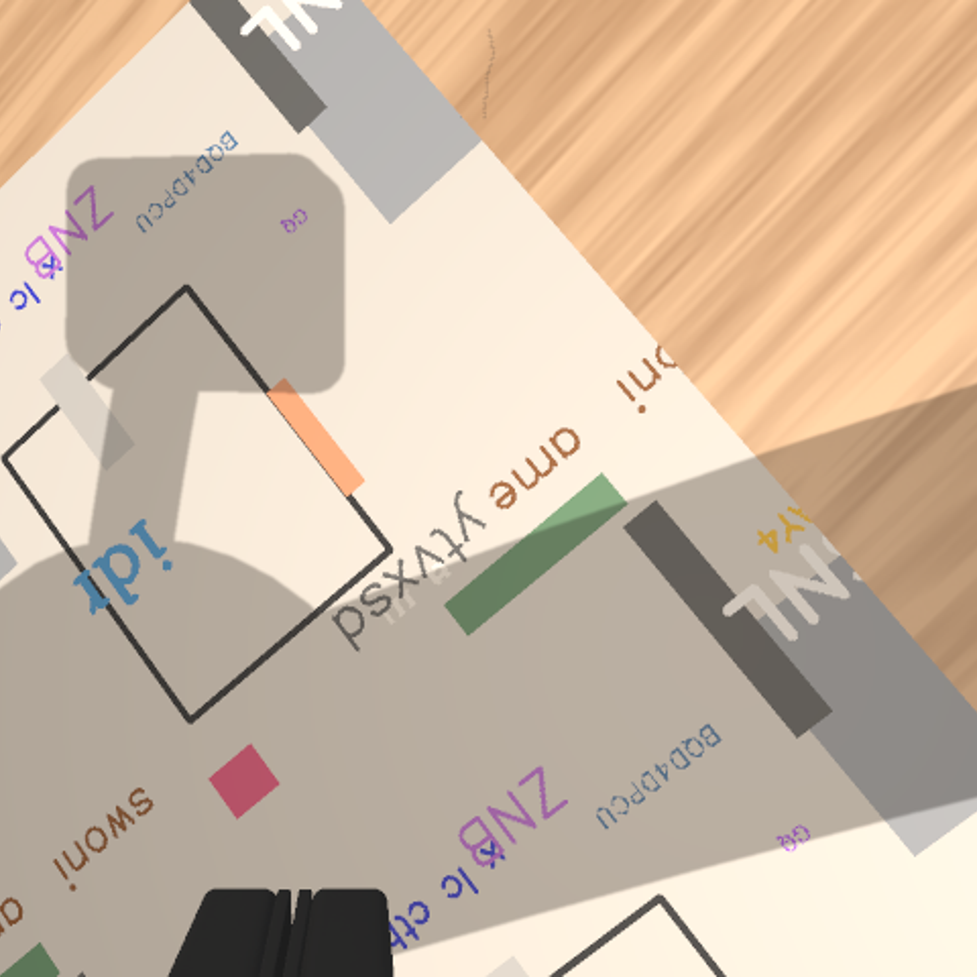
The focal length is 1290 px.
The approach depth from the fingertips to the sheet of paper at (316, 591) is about 10.9 centimetres.
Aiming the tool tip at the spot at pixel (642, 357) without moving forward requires 5.0 centimetres right and 4.7 centimetres up.
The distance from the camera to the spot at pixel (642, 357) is 22.4 centimetres.
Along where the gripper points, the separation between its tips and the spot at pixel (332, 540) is 11.1 centimetres.
